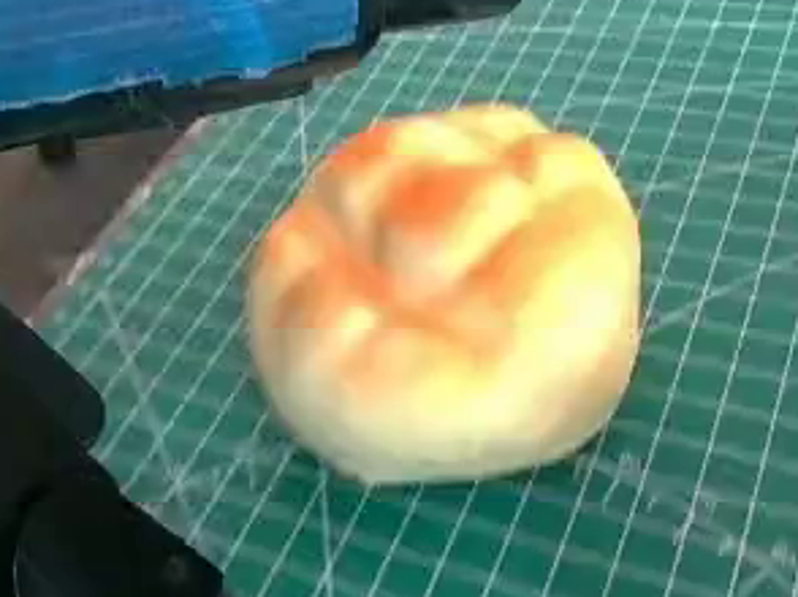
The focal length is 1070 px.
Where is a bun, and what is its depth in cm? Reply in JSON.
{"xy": [446, 291], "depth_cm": 18.6}
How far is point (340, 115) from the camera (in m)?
0.30
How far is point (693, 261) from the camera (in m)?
0.23
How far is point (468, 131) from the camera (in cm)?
20.7
